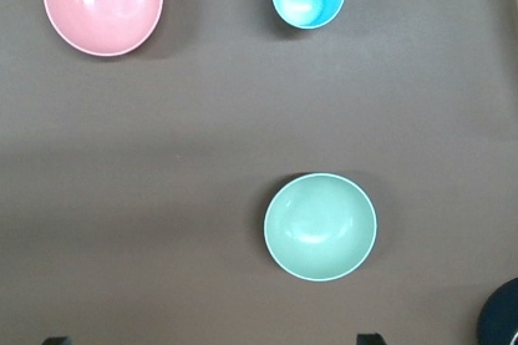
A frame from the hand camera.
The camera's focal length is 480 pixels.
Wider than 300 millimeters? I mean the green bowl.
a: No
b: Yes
a
